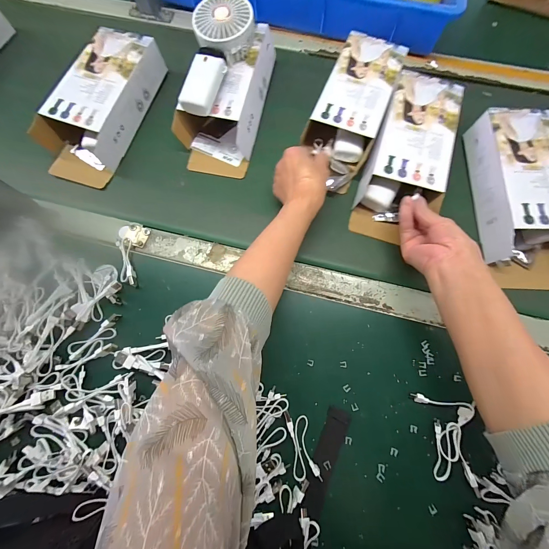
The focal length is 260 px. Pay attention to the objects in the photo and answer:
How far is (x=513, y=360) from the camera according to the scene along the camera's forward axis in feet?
0.76

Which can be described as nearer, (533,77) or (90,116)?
(90,116)

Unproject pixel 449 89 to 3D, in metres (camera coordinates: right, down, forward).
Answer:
(0.262, -0.277, 0.388)

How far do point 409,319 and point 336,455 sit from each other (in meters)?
0.19

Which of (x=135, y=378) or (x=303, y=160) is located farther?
(x=303, y=160)

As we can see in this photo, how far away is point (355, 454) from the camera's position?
304 mm

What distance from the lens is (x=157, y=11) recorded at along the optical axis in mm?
491

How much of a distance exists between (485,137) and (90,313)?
599 mm

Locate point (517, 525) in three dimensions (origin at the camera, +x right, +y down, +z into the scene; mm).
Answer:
(191, 197, 204)

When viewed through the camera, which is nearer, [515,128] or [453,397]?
[453,397]

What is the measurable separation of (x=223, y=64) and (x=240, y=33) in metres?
0.05

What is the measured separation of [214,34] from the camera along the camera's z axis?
0.38 meters

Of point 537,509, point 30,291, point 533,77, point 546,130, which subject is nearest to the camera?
point 537,509

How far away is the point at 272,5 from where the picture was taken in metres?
0.45

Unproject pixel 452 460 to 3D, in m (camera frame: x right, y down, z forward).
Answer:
(0.200, 0.209, 0.291)

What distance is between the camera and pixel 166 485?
5.52 inches

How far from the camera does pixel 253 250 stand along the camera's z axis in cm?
26.8

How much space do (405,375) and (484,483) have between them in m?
0.13

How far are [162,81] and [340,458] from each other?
623mm

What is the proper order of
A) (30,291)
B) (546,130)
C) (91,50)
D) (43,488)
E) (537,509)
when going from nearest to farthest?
(537,509)
(43,488)
(30,291)
(546,130)
(91,50)

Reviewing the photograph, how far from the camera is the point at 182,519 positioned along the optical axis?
0.432 feet

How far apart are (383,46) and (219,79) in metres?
0.27

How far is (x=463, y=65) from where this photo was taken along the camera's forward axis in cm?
45.6
